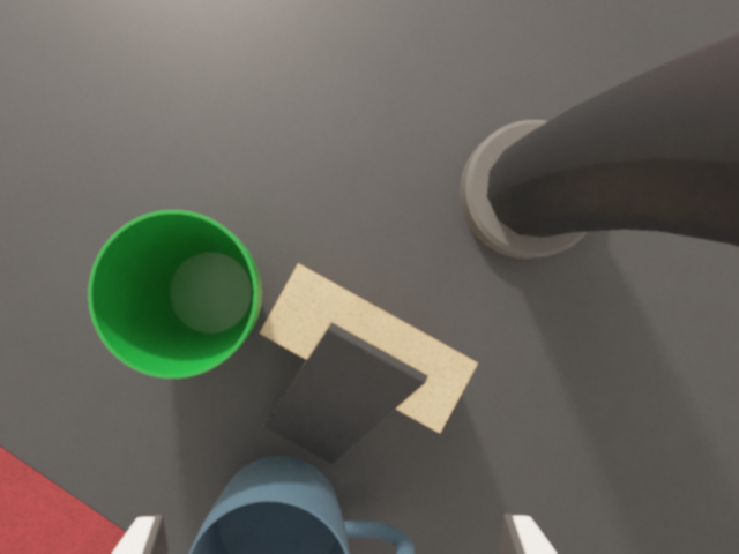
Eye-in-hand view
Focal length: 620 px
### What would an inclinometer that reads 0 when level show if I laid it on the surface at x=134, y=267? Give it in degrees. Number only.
84

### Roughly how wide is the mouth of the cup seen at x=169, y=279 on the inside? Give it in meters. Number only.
0.08

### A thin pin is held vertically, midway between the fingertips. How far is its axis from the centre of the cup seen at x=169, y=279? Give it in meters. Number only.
0.09

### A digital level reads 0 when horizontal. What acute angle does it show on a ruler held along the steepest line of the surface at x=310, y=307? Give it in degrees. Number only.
0

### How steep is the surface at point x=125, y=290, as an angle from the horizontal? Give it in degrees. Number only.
85

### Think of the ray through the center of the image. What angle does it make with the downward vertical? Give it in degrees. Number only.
5

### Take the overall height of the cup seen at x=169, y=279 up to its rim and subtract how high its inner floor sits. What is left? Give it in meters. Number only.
0.11

